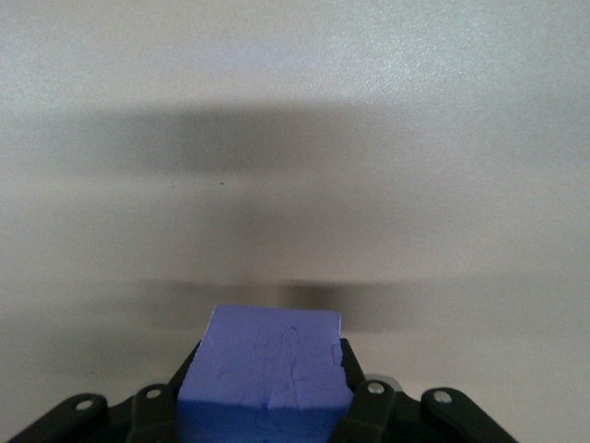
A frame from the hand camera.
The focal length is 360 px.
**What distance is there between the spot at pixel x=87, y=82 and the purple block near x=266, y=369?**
15 centimeters

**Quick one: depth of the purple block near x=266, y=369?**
12 centimeters

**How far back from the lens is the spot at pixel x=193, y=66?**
16 centimeters

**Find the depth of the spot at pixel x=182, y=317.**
20 centimeters

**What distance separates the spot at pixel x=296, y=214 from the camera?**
18 centimeters

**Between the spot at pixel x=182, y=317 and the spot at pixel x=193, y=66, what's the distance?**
13 centimeters

